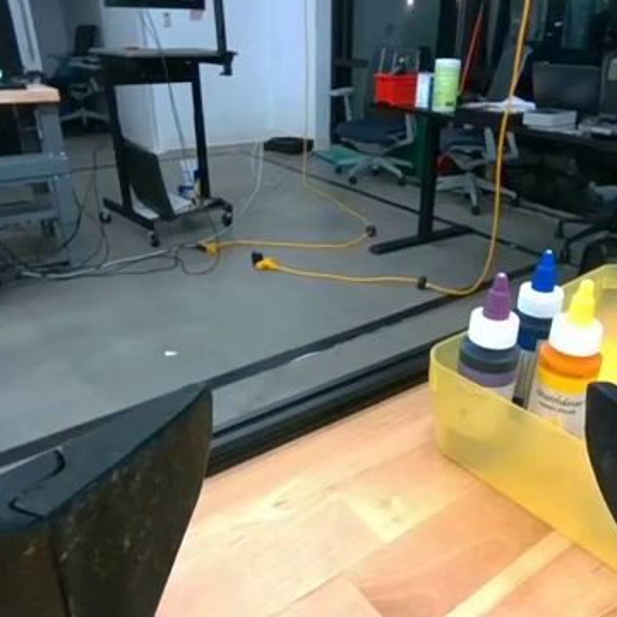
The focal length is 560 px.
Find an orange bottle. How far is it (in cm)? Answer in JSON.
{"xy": [569, 360], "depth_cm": 30.2}
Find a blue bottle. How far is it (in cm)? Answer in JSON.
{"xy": [539, 309], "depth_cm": 34.3}
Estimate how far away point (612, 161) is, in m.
1.96
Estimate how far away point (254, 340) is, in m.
2.08
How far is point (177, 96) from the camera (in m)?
3.25
